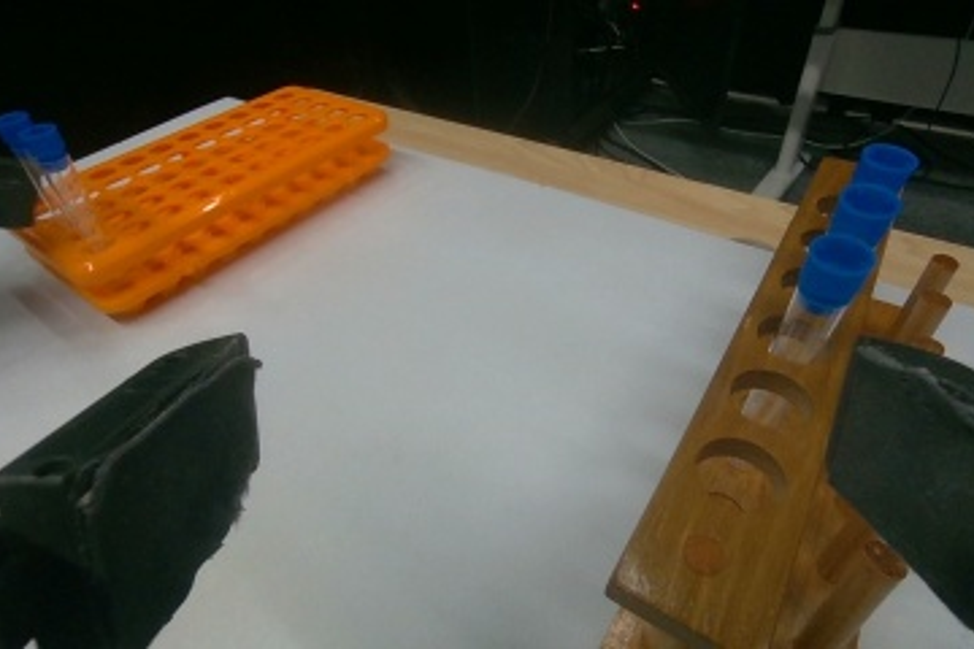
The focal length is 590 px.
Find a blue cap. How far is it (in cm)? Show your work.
Pixel: (842, 260)
Edge pixels: (809, 309), (851, 239)
Size in the image = sqrt((851 - 809)^2 + (309 - 239)^2) = 82 px
True size: about 2.1 cm
Distance from the camera = focal length * true size / size in the image = 590 * 2.1 / 82 = 15.1 cm
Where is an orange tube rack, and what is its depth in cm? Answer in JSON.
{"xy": [196, 196], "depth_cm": 37.5}
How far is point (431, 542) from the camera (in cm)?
23.6
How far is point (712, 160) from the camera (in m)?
1.740
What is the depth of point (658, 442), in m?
0.264
